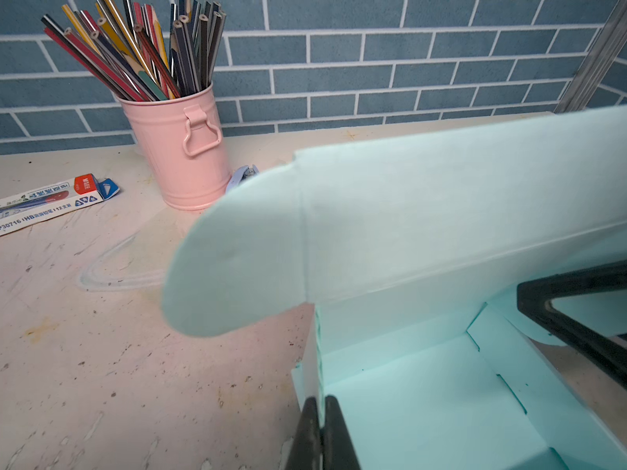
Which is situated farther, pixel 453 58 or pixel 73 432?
pixel 453 58

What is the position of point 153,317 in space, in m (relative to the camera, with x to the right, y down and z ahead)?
(-0.142, 0.069, 0.233)

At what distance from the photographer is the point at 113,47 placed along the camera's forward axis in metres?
0.223

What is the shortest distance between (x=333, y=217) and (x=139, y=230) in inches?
12.85

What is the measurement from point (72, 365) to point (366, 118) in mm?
552

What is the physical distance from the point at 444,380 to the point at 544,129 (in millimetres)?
187

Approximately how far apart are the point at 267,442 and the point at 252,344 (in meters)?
0.068

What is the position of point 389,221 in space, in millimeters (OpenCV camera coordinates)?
(19, -3, 66)

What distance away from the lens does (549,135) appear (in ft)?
0.213

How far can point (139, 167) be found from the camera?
1.357ft

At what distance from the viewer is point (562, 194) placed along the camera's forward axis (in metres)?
0.075

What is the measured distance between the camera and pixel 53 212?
32.5 centimetres

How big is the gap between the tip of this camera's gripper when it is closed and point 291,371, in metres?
0.114

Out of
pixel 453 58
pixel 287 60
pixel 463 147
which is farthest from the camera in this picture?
pixel 453 58

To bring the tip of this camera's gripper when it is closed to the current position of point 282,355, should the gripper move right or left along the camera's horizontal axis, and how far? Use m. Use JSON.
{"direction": "left", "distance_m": 0.026}

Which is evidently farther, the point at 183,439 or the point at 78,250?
the point at 78,250

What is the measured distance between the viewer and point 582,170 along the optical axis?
0.072m

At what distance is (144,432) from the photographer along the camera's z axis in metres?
0.170

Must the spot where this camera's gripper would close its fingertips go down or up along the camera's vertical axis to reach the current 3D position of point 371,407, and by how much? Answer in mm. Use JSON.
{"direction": "down", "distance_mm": 57}

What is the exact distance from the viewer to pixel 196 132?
29.2cm

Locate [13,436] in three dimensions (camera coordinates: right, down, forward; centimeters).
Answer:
(-20.0, 12.5, 16.9)

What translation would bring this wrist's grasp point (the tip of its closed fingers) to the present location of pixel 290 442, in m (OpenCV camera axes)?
(-0.016, 0.069, 0.074)

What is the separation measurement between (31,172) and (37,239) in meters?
0.171

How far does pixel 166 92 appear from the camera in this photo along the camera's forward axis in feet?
0.874

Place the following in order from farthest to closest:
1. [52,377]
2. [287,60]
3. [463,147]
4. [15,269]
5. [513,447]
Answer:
1. [287,60]
2. [15,269]
3. [52,377]
4. [513,447]
5. [463,147]

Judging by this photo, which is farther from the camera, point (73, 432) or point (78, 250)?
point (78, 250)

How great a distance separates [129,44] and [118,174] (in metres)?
0.228
